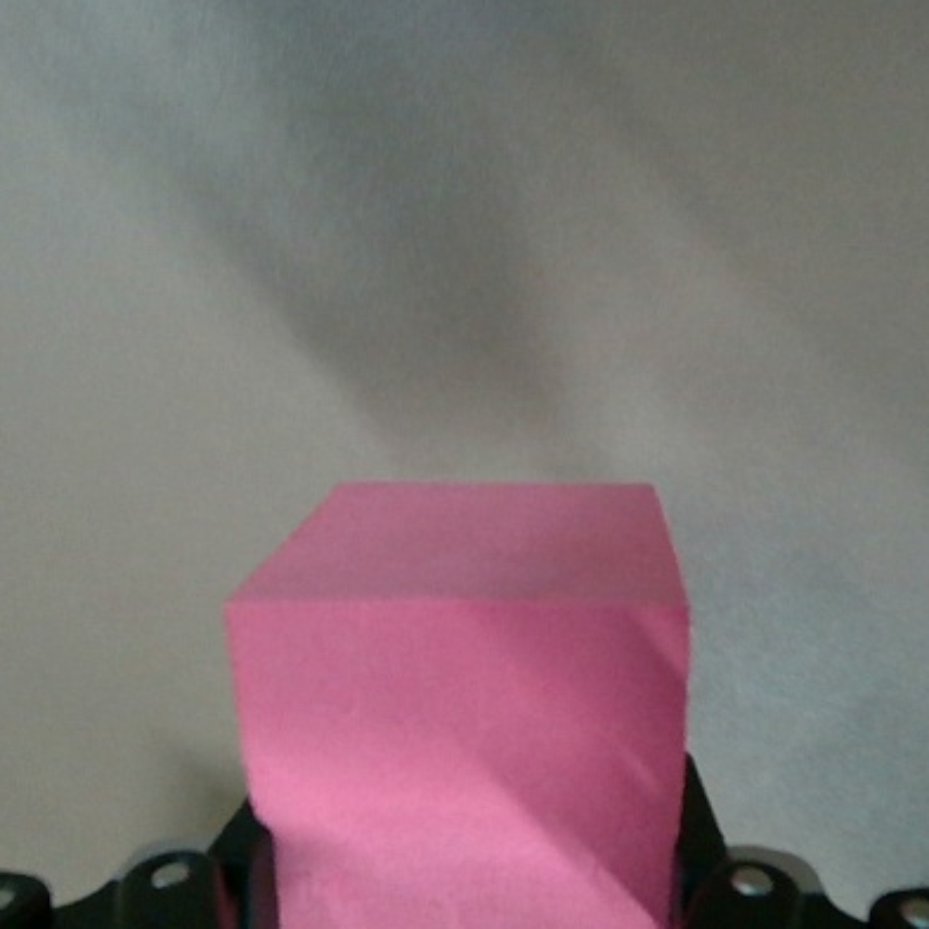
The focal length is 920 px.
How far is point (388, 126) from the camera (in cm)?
24.3
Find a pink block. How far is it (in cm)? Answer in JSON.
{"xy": [459, 655], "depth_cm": 11.7}
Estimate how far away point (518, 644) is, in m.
0.116
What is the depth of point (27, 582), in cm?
28.3
